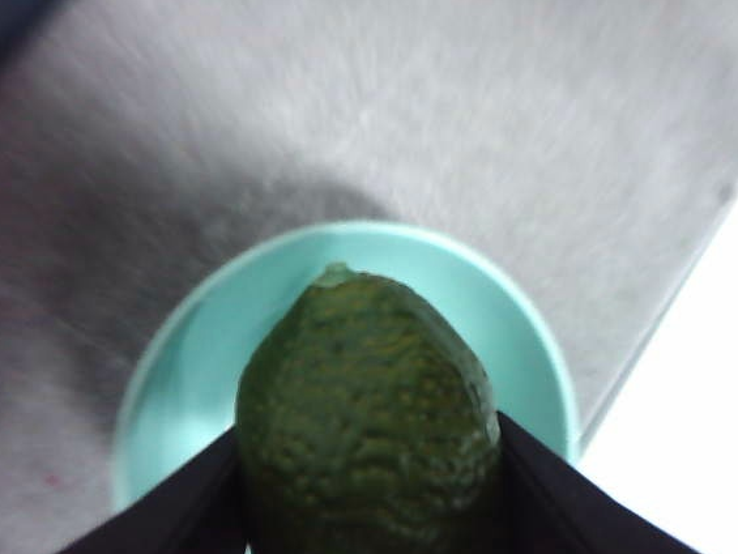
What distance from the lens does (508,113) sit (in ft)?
0.766

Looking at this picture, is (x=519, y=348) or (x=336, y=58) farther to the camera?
(x=336, y=58)

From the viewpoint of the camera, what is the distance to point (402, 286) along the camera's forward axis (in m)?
0.111

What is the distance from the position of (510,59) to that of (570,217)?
0.067m

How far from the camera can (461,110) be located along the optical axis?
22.8cm

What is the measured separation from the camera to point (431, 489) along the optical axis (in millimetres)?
84

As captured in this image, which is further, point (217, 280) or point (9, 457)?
point (9, 457)

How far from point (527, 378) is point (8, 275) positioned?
0.526 ft

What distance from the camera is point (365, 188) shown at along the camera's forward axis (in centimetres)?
21.5

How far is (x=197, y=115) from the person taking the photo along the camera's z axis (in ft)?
0.659

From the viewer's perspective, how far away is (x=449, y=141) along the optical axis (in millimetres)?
226

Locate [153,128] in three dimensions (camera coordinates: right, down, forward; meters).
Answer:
(-0.070, -0.049, 0.197)

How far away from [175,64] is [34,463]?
0.134m

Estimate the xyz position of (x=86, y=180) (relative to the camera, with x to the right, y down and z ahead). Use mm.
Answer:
(-89, -30, 190)

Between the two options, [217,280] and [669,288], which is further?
[669,288]

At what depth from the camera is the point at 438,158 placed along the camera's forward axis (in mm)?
224

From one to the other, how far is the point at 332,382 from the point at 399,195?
0.138 meters

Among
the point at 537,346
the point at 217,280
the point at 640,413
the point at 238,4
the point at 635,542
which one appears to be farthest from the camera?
the point at 640,413

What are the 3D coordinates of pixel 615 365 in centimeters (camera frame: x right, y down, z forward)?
(10.0, 3.6, 24.0)

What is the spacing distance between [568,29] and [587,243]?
8.8cm

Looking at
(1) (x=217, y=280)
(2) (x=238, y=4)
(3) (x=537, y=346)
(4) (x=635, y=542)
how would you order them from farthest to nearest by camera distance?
(2) (x=238, y=4), (3) (x=537, y=346), (1) (x=217, y=280), (4) (x=635, y=542)

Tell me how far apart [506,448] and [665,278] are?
18.0cm

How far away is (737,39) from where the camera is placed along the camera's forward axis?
0.268m
